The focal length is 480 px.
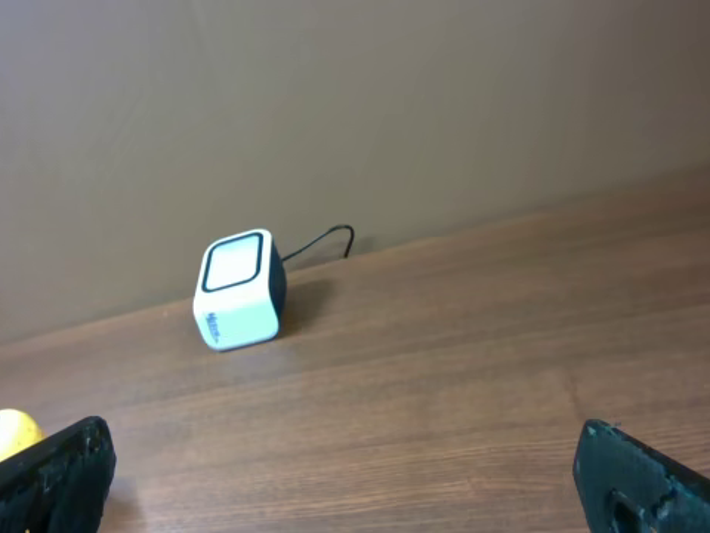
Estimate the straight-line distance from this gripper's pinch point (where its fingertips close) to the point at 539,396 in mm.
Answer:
280

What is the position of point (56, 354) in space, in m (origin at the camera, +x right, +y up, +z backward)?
(-0.422, -0.125, -0.665)

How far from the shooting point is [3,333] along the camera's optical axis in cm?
76.9

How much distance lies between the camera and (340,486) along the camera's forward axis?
0.318 m

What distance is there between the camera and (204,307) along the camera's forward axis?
0.506 m

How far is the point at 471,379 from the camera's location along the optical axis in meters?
0.372

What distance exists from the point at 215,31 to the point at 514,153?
0.380 m

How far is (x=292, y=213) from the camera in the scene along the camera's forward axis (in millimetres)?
643

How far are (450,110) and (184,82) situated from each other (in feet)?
1.056

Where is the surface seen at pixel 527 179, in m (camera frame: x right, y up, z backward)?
(0.214, 0.108, -0.600)

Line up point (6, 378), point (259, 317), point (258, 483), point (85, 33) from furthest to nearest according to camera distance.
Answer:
point (6, 378), point (85, 33), point (259, 317), point (258, 483)

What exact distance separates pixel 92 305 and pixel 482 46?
0.659 m

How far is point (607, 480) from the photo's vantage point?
0.084m

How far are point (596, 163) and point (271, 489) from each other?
51.5 cm

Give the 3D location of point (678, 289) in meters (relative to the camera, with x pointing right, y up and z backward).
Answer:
(0.262, -0.019, -0.391)

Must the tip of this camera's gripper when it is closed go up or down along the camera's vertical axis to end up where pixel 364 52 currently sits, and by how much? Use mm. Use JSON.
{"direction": "up", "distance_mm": 278}

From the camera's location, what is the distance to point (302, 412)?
398mm

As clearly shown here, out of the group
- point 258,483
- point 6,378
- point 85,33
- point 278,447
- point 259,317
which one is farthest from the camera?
point 6,378

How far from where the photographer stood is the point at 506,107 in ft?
1.845

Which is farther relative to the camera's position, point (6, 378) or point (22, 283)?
point (22, 283)

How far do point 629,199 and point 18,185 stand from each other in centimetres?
78.7

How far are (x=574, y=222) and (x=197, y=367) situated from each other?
44.6cm

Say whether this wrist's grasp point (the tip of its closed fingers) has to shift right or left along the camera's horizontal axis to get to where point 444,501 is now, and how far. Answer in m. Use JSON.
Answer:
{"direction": "right", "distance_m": 0.055}

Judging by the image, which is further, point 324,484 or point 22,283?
point 22,283

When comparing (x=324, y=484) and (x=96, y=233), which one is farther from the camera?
(x=96, y=233)

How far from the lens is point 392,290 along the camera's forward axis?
1.742ft

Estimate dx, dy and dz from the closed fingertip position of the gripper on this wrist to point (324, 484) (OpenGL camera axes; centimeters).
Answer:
(-1.8, -11.3, -22.9)
